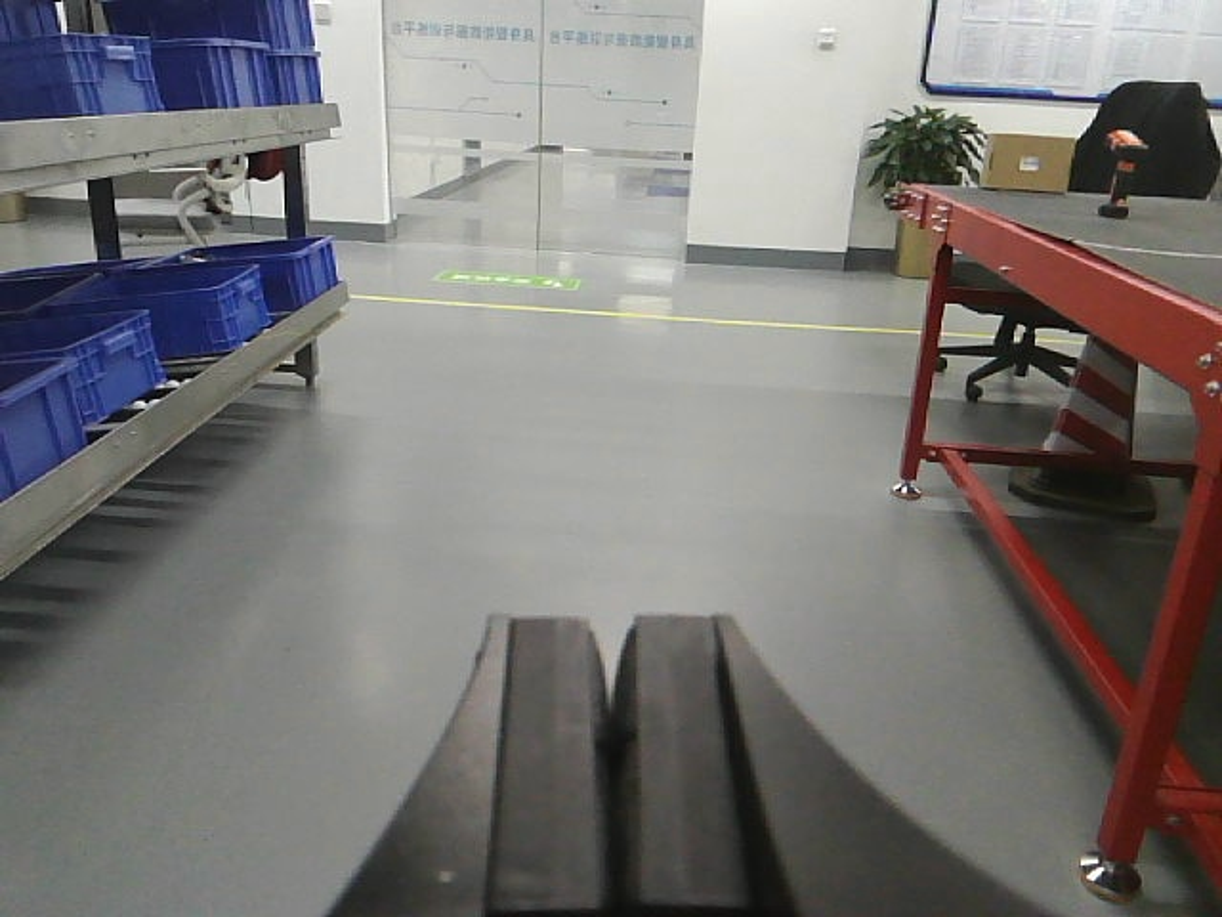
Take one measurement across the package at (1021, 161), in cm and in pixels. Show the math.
Actual span ≈ 24.0 cm
Edges: (985, 159), (1069, 165)
Apparent span = √((1069 - 985)² + (165 - 159)²) = 84 px
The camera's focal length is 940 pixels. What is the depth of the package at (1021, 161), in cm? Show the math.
Distance = focal length × actual span / apparent span = 940 × 24.0 / 84 = 268.6 cm
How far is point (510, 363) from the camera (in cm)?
362.1
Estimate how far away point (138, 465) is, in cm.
172.5
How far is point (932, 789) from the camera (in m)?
1.518
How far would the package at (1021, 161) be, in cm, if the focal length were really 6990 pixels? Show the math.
Distance = focal length × actual span / apparent span = 6990 × 24.0 / 84 = 1997.1 cm
